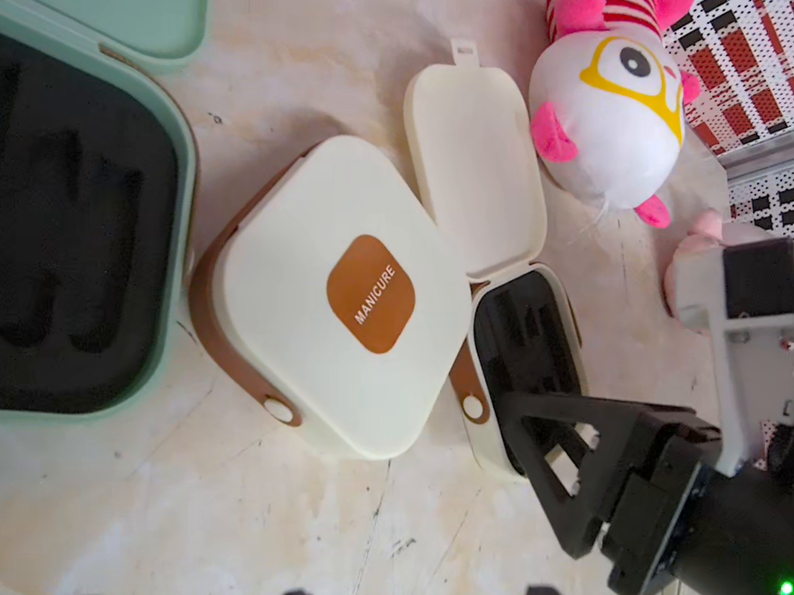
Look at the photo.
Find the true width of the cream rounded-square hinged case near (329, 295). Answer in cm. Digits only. 10.5
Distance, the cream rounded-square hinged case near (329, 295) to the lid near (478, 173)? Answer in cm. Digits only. 15.3
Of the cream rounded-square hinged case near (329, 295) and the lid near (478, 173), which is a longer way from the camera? lid
